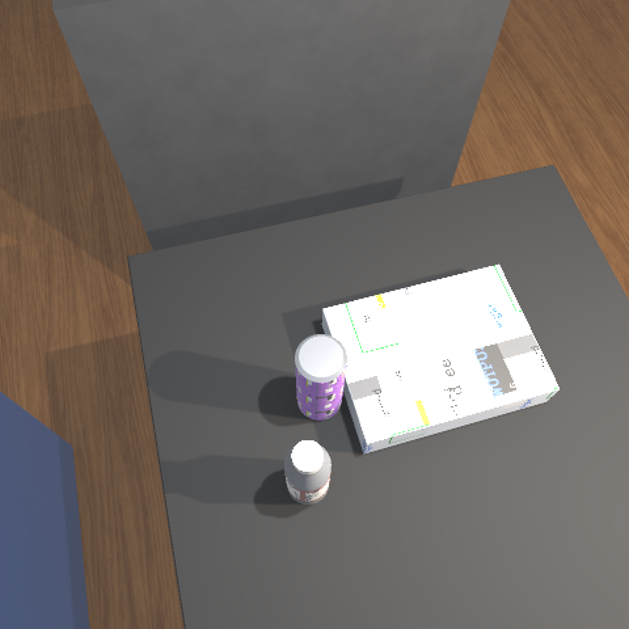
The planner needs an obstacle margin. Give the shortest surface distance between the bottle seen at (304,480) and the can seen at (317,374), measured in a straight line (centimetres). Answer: 4.9 centimetres.
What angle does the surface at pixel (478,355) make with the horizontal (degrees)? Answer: 0 degrees.
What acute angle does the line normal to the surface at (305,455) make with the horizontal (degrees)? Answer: 90 degrees.
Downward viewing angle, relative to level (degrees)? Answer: 63 degrees.
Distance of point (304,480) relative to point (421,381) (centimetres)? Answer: 18.7 centimetres.
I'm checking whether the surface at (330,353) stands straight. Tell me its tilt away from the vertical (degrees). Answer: 90 degrees.
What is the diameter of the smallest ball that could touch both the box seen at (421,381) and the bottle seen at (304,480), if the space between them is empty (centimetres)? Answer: 4.8 centimetres.
